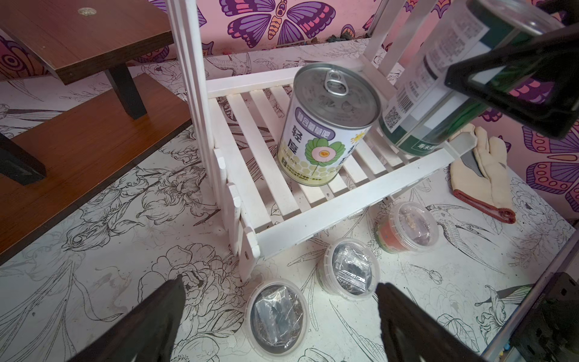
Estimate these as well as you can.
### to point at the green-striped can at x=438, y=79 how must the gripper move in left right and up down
Right: 13.8 centimetres; up: 8.0 centimetres

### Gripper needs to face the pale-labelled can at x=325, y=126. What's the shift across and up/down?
Right: 3.3 centimetres; up: 5.2 centimetres

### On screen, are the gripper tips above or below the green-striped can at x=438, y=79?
Below

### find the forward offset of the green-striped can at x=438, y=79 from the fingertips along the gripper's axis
13.1 centimetres

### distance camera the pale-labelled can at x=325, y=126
14.9 centimetres

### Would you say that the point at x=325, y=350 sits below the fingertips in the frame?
Yes

